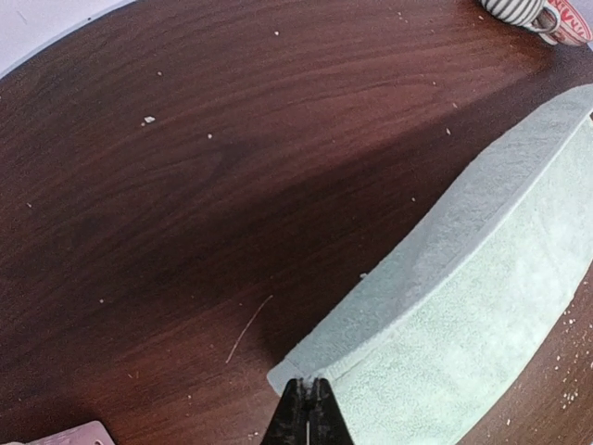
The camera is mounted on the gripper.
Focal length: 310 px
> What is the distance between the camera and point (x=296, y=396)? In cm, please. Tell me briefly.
Seen from the camera, point (x=296, y=396) lies at a depth of 8.0 cm.
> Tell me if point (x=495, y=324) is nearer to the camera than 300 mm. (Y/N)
Y
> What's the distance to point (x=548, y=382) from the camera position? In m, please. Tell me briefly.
The z-distance from the camera to point (x=548, y=382) is 0.212 m.
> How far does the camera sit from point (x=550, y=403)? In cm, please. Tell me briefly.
The z-distance from the camera to point (x=550, y=403) is 20.9 cm.
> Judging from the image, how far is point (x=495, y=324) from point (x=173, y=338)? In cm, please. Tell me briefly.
The segment joining point (x=495, y=324) and point (x=173, y=338) has a length of 24.0 cm.
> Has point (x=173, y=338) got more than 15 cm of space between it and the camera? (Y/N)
Y
